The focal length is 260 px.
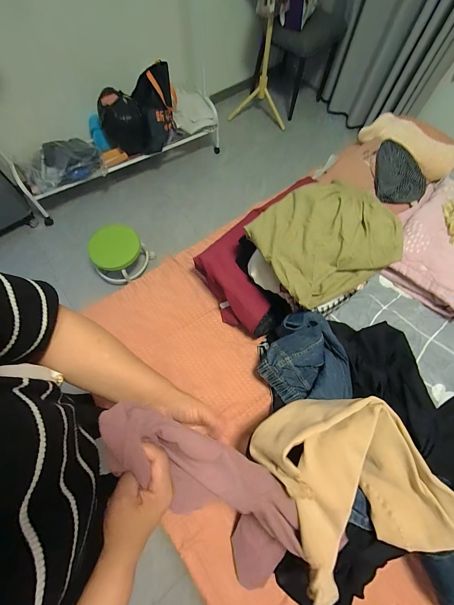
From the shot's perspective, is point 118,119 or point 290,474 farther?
point 118,119

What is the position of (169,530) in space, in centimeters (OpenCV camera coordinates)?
(-13.9, 55.3, 62.7)

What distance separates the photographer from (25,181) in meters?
1.576

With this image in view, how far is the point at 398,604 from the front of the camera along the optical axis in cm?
58.1

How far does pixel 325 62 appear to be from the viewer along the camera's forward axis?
5.881 feet

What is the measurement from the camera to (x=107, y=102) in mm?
1497

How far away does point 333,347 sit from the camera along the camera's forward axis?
2.275 feet

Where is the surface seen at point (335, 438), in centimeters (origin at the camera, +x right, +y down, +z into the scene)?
(22.4, 28.0, 53.3)

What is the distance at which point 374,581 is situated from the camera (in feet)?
1.961

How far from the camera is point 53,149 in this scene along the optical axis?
1.576 meters

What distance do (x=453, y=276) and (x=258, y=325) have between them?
628mm

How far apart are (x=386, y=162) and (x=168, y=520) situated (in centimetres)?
123.7

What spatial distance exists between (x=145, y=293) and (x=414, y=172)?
98.3 centimetres

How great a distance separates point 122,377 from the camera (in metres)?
0.373

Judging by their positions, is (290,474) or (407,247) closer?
(290,474)

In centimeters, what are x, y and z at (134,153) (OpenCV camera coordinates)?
(-60.0, -97.0, 168.2)

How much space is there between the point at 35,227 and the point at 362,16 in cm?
230.7

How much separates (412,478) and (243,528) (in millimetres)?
381

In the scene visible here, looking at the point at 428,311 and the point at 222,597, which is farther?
the point at 428,311

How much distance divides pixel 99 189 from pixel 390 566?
220.5 cm

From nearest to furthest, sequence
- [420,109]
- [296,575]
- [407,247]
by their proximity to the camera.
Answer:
[296,575]
[407,247]
[420,109]

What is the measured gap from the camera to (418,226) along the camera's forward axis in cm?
85.6

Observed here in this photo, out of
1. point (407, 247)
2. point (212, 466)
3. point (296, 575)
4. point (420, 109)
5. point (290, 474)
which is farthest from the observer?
point (420, 109)
